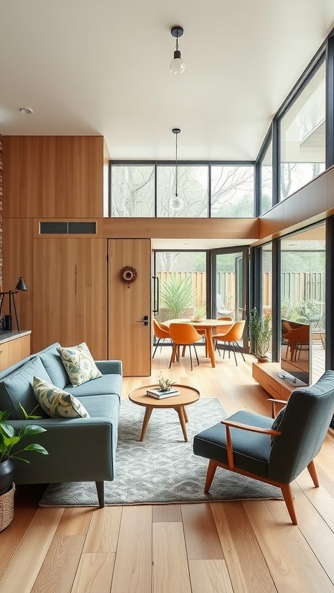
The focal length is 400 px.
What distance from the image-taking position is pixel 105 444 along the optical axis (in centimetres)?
246

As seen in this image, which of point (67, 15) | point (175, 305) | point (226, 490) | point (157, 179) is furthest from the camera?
point (175, 305)

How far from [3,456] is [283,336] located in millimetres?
3115

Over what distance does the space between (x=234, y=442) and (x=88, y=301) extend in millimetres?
3804

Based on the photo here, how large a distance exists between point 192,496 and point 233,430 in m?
0.50

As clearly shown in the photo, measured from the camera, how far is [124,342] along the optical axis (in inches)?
236

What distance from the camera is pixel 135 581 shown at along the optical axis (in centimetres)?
191

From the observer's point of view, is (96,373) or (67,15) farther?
(96,373)

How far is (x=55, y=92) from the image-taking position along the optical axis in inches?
185

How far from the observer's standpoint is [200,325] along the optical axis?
21.6ft

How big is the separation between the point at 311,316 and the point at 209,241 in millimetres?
2527

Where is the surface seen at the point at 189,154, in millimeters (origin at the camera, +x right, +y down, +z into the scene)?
(378, -2353, 6673)

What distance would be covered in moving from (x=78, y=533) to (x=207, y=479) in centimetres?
87

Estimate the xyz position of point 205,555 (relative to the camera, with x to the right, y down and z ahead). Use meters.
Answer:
(0.20, 1.33, 2.08)

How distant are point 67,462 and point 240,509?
1.10m

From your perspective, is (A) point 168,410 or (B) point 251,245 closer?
(A) point 168,410

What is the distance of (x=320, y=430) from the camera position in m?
2.42

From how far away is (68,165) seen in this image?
19.2ft

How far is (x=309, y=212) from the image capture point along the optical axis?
160 inches

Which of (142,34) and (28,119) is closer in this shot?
(142,34)

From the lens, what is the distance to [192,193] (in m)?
6.83

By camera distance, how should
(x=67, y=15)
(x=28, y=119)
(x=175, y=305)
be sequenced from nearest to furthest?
(x=67, y=15), (x=28, y=119), (x=175, y=305)

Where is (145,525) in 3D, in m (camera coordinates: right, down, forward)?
(-0.13, 1.33, 2.36)
